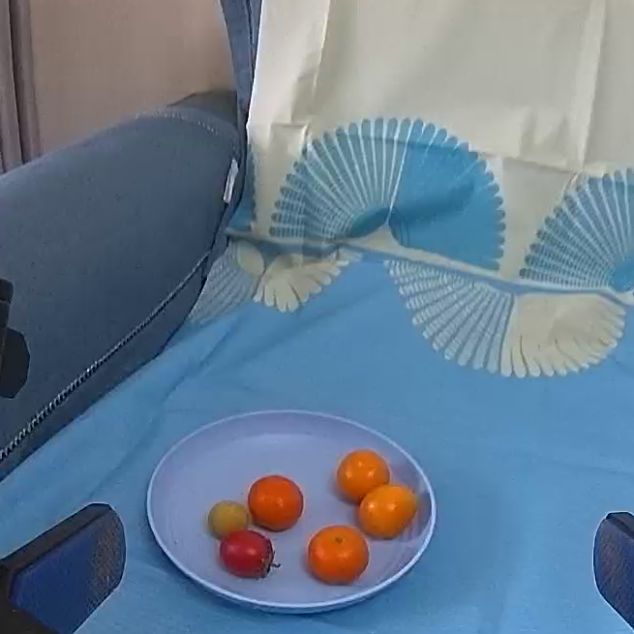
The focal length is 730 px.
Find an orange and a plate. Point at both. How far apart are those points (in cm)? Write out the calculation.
Orange: at (338, 553), depth ~ 43.0 cm
Plate: at (220, 462), depth ~ 51.9 cm
Difference in the image plane ~ 9.8 cm
Depth difference = 51.9 - 43.0 = 8.9 cm
Straight-line distance = sqrt(difference in the image plane**2 + depth difference**2) = sqrt(9.8**2 + 8.9**2) = 13.2 cm
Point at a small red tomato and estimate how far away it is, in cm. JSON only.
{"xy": [247, 553], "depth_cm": 42.9}
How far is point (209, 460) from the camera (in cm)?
51.6
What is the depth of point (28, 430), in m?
0.493
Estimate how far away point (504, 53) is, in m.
0.725
